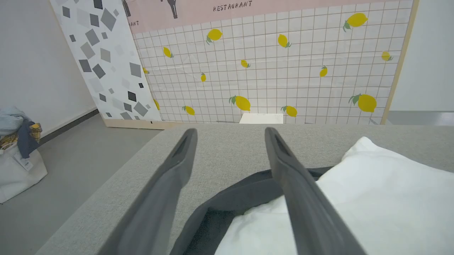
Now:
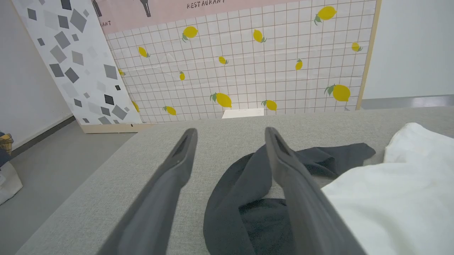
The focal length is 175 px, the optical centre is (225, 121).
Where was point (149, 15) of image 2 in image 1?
[175, 17]
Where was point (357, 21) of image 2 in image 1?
[389, 29]
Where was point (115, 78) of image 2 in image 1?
[139, 76]
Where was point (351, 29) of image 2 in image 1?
[382, 37]
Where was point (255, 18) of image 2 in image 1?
[281, 22]
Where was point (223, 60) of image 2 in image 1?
[245, 64]
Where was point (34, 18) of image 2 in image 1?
[68, 16]
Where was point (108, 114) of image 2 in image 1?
[130, 110]
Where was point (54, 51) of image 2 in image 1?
[83, 47]
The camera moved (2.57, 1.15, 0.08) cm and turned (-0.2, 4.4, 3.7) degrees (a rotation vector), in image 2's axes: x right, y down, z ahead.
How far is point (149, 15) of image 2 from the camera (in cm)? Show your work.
In image 1: (175, 17)
Lens distortion: small
With the camera's turn undone = (175, 17) rotated by (0.2, -4.4, -3.7) degrees = (153, 17)
Parallax in x = 153 - 149 = 4 px, too small to triangulate
Depth by eye ≈ 84.7 cm
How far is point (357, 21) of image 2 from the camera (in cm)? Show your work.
In image 1: (389, 29)
Lens distortion: too large to triangulate
Depth by eye ≈ 71.3 cm
